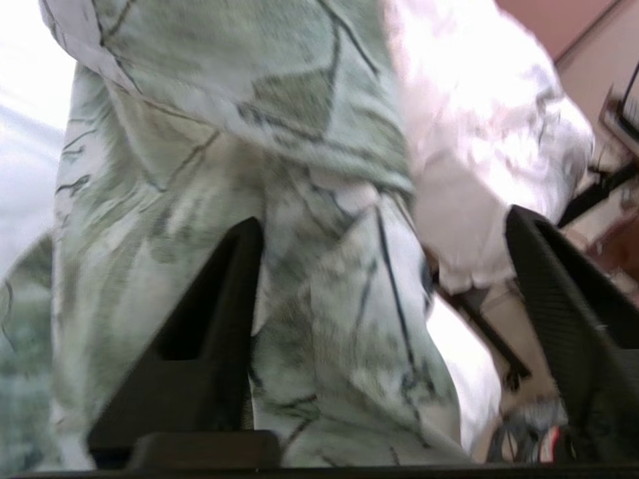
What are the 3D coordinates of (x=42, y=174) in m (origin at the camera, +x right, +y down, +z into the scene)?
(-0.247, -0.058, 0.396)

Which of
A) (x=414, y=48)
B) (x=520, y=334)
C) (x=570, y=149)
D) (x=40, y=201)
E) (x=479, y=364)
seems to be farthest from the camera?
(x=520, y=334)

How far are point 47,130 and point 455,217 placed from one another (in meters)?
0.827

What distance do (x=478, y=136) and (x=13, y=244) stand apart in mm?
878

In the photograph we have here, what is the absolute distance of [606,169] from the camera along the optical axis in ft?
4.049

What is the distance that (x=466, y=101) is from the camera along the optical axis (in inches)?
36.31

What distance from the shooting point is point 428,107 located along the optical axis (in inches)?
35.60

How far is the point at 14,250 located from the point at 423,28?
87.0 cm

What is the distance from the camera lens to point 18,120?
416mm

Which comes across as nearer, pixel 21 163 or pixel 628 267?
pixel 21 163

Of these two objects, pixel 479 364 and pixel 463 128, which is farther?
pixel 463 128

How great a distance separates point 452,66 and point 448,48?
4.2cm

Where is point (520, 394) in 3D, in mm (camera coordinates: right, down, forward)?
(662, 512, 1371)

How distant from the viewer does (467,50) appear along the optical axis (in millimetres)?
966

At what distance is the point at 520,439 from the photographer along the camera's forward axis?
1.240 meters

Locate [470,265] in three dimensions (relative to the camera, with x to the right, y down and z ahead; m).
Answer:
(0.376, 0.066, 1.057)

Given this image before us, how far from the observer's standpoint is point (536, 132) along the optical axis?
110.3 cm

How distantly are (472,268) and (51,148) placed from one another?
3.016 ft

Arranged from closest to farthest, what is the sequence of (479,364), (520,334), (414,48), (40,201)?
(40,201)
(479,364)
(414,48)
(520,334)

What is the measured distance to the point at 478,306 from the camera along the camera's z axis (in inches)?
54.36

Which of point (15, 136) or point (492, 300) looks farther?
point (492, 300)

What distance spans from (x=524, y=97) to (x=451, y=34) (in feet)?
0.903

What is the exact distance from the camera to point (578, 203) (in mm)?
1253
